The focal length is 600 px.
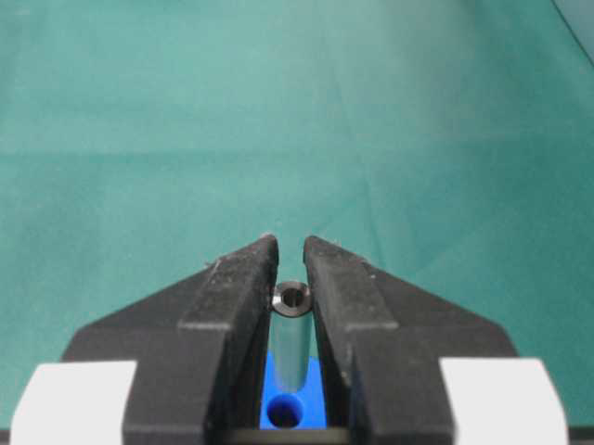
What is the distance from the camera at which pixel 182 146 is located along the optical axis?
14.13 inches

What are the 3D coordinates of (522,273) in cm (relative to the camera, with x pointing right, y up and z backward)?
(12.6, -2.3, -33.1)

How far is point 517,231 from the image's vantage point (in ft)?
1.14

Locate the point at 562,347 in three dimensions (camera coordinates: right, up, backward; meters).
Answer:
(0.137, -0.059, -0.306)

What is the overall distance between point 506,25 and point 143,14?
279 mm

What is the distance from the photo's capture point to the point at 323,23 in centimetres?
45.0

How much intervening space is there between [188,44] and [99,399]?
38.3 centimetres

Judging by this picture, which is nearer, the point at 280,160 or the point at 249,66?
the point at 280,160

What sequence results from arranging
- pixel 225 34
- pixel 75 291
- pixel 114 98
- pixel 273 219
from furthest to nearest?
pixel 225 34 → pixel 114 98 → pixel 273 219 → pixel 75 291

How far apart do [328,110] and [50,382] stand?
340mm

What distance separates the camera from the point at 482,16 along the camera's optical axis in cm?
48.0

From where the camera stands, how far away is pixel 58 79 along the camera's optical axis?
38.3 centimetres

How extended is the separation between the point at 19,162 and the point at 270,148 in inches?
5.63

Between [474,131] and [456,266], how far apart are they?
4.43 inches

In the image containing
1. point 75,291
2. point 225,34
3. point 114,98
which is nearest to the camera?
point 75,291

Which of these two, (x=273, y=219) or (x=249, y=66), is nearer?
(x=273, y=219)

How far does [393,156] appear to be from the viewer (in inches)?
14.72

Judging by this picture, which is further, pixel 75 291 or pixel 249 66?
pixel 249 66

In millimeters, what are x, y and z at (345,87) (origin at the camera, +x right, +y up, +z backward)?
(36, 97, -408)

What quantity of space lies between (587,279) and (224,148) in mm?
220

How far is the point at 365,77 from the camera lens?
1.369 feet

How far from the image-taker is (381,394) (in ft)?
0.23

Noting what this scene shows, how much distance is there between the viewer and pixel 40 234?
312 millimetres
